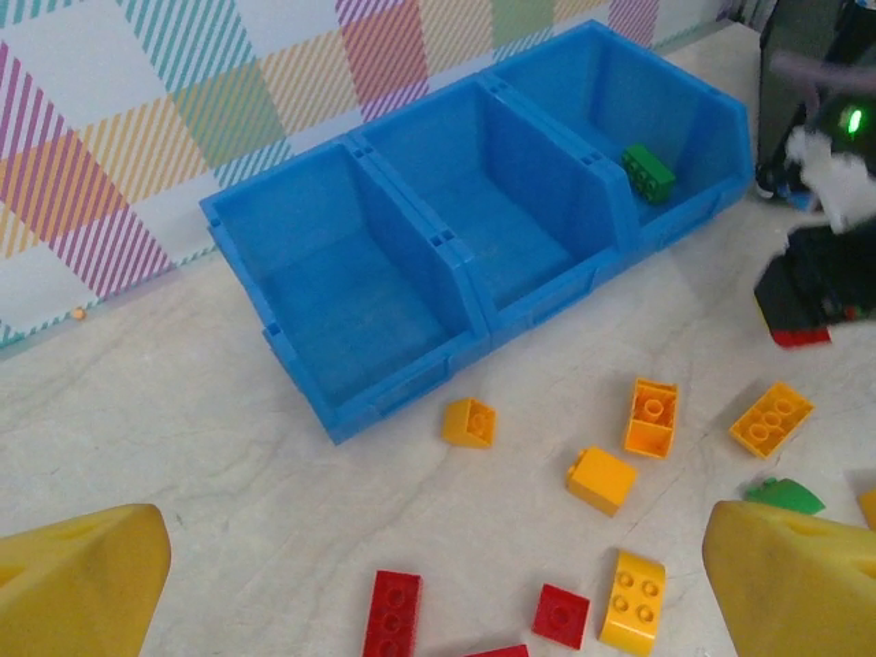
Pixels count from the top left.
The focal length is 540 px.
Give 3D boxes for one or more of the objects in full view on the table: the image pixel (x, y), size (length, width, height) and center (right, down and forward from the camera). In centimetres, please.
1. yellow toy brick: [602, 481], [4.2, 3.4, 3.4], [12.1, 11.6, 40.4] cm
2. yellow toy brick: [652, 423], [5.6, 3.2, 4.2], [16.6, 7.2, 42.4] cm
3. yellow toy brick: [780, 411], [6.6, 3.2, 2.2], [26.0, 7.6, 42.4] cm
4. yellow toy brick: [468, 422], [4.1, 3.4, 3.1], [2.6, 7.8, 44.2] cm
5. blue plastic bin: [367, 308], [23.7, 15.2, 10.9], [-8.3, -3.4, 48.1] cm

